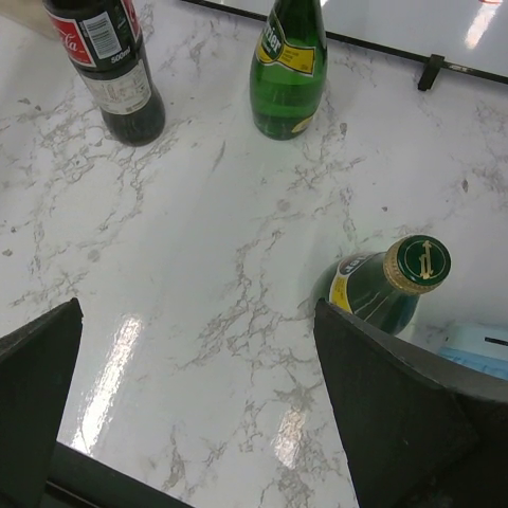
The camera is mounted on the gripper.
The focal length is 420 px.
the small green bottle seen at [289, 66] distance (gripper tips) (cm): 25.9
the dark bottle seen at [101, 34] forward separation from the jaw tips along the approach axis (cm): 23.3
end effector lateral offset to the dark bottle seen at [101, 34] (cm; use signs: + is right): -6.9
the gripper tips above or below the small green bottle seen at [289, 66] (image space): below
